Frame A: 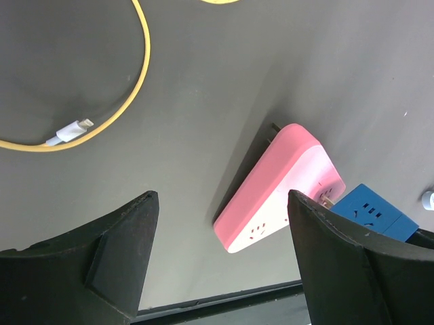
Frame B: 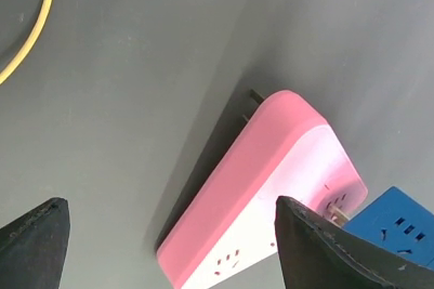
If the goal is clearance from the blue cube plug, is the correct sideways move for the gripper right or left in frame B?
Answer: left
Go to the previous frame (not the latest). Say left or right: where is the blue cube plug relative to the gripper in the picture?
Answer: right
